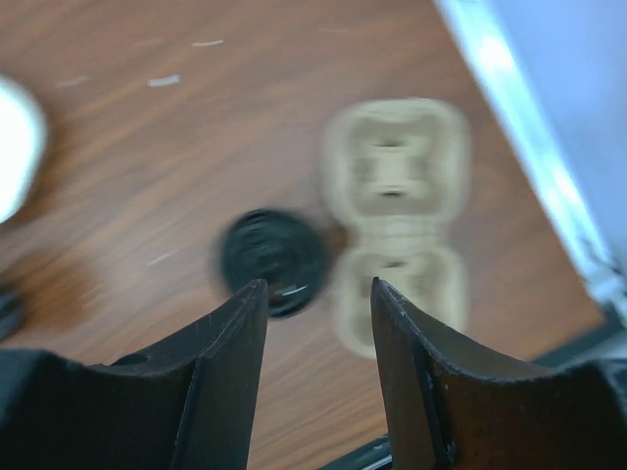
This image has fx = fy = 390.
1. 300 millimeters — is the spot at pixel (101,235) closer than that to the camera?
no
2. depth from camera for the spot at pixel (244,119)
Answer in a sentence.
I'd estimate 380 millimeters.
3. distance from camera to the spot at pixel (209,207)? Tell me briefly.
Roughly 390 millimeters.
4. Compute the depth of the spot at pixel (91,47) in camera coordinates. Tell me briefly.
Around 374 millimeters.
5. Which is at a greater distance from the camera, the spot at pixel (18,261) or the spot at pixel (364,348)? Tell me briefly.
The spot at pixel (18,261), I'd say.
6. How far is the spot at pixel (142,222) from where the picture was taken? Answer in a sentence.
That's 392 millimeters.
